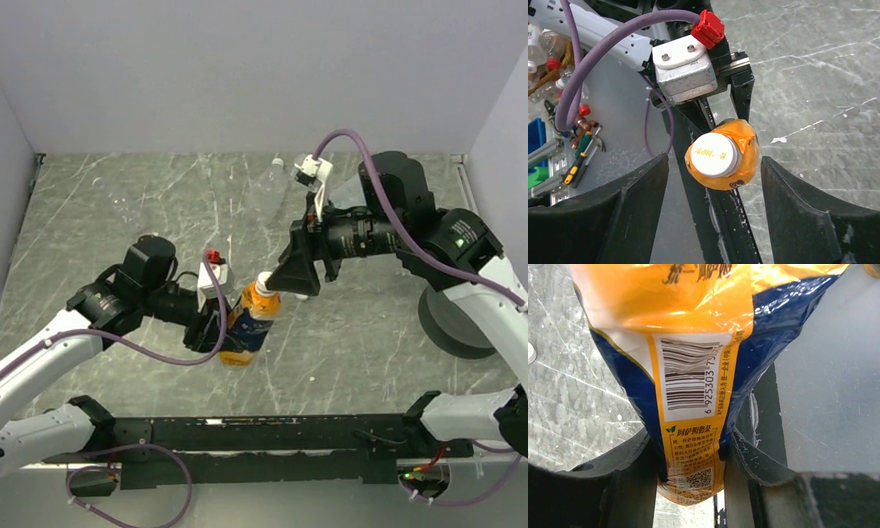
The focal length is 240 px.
Which of the surface at (872, 162) and the white cap at (714, 154) is at the front, depth-wise?
Options: the surface at (872, 162) | the white cap at (714, 154)
Answer:
the white cap at (714, 154)
Which of the surface at (566, 27) and the surface at (565, 162) is at the front, depth-wise?
Options: the surface at (566, 27) | the surface at (565, 162)
Answer:
the surface at (566, 27)
Which of the surface at (747, 252) and the surface at (642, 177) is at the front, depth-wise?
Options: the surface at (747, 252) | the surface at (642, 177)
Answer:
the surface at (642, 177)
Give me the range from the camera to the surface at (840, 85).
Options: 243 millimeters | 1570 millimeters | 453 millimeters | 843 millimeters
Answer:
453 millimeters
